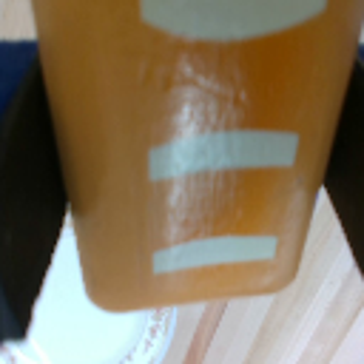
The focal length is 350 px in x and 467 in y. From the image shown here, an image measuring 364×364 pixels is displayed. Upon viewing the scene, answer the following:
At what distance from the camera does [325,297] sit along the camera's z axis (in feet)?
1.79

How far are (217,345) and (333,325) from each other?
19.3 centimetres

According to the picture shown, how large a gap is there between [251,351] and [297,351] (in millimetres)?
81

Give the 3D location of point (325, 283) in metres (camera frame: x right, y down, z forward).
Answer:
(0.215, 0.115, 0.533)

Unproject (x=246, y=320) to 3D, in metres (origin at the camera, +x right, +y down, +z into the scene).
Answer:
(0.097, 0.160, 0.542)

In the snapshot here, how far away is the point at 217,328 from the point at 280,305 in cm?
9.9

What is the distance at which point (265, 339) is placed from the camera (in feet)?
1.86

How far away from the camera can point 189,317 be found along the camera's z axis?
520 millimetres

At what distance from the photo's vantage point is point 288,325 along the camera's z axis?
1.838 feet

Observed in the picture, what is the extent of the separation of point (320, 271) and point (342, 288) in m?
0.05

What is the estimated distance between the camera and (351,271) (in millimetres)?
529

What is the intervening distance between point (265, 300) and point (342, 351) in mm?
190

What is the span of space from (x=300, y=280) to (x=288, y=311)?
0.163ft

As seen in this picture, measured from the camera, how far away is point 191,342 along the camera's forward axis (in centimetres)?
54.4

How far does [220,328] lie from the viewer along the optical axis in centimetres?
54.1

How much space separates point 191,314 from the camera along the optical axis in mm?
518

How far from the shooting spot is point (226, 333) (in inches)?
21.61

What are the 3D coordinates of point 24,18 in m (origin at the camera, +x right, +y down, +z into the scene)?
(-0.143, -0.110, 0.320)
